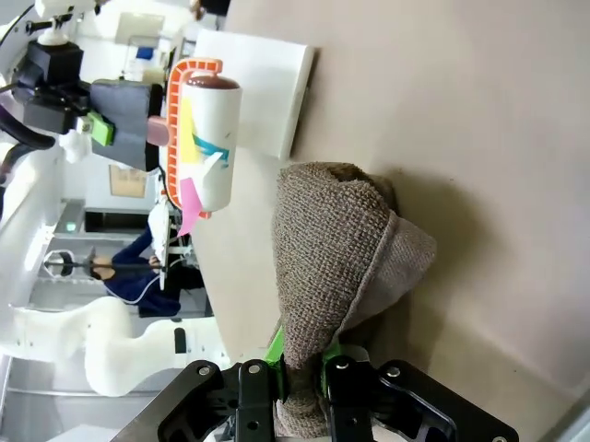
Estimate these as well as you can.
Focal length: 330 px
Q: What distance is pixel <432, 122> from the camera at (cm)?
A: 16.1 cm
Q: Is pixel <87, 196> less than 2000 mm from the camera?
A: Nope
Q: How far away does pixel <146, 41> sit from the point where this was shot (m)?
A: 4.371 m
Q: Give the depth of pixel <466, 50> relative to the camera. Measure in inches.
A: 5.4 in
